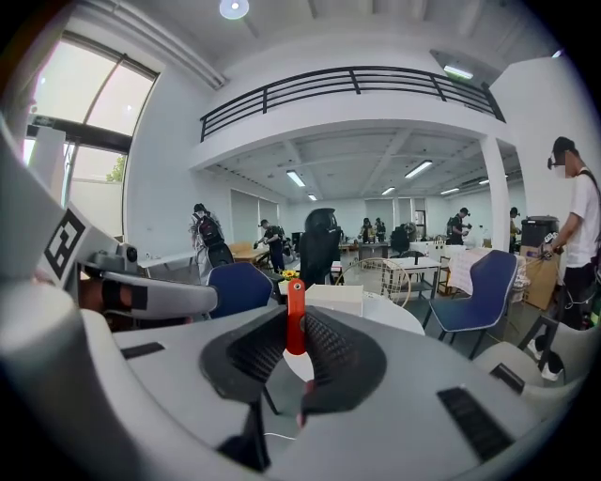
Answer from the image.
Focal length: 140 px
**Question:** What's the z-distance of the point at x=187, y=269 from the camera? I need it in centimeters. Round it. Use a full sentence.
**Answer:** Looking through the camera, the point at x=187, y=269 is about 195 centimeters away.

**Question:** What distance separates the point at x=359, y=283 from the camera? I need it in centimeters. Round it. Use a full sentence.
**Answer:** The distance between the lens and the point at x=359, y=283 is 291 centimeters.

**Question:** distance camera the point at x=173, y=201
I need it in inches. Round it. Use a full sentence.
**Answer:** The point at x=173, y=201 has a depth from the camera of 78 inches.

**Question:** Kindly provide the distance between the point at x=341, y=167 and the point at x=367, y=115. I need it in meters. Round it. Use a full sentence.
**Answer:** The segment joining the point at x=341, y=167 and the point at x=367, y=115 has a length of 2.25 meters.

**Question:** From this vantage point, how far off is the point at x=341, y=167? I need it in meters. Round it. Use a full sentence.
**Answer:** From where the picture was taken, the point at x=341, y=167 is about 3.56 meters away.

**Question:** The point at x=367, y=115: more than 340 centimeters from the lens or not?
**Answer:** No

